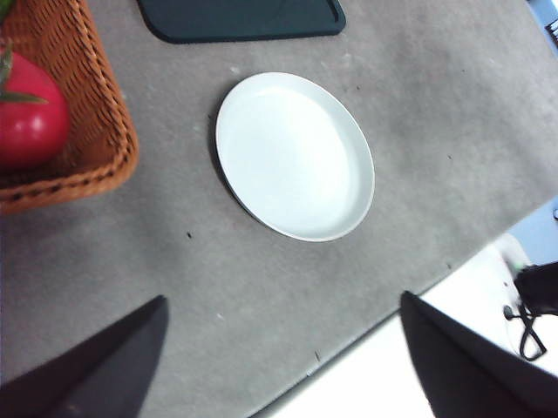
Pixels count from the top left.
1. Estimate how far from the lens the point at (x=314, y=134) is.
44.4 centimeters
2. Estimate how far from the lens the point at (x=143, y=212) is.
32.8 centimeters
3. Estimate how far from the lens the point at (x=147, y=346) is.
10.6 centimeters
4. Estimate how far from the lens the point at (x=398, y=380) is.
39.7 centimeters
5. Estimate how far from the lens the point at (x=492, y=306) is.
50.0 centimeters
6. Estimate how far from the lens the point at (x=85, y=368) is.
8.1 centimeters
